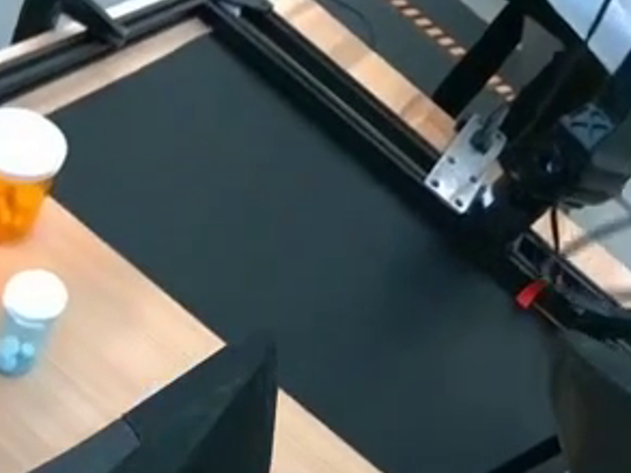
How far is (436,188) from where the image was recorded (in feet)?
2.256

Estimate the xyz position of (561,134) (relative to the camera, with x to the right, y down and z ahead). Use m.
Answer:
(0.220, -0.091, 0.612)

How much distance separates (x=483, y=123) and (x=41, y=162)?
1.795 ft

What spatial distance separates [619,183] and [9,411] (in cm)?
52.0

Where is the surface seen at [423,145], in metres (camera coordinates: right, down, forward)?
(0.114, -0.096, 0.728)

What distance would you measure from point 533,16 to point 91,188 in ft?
2.088

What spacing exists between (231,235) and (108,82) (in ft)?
0.545

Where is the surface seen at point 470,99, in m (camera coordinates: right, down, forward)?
(0.348, -0.305, 1.542)

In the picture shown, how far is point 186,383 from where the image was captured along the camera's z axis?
85 mm

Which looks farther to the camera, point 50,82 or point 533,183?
point 533,183

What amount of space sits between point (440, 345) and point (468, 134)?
290 mm

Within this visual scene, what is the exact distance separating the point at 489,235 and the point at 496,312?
0.080 metres

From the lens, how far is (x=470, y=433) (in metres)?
0.545

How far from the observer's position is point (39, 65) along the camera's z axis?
537mm

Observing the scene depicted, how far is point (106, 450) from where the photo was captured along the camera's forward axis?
0.068m

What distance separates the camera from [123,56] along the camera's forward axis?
1.990ft

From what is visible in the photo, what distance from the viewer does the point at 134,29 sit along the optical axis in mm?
617

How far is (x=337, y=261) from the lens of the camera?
0.586 meters

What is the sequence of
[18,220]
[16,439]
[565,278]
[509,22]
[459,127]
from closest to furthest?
[16,439]
[18,220]
[565,278]
[459,127]
[509,22]

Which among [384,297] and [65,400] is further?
[384,297]

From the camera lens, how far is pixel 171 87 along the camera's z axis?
0.613 meters

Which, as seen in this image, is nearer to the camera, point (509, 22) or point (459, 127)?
point (459, 127)

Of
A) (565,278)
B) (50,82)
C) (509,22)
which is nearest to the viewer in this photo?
(50,82)
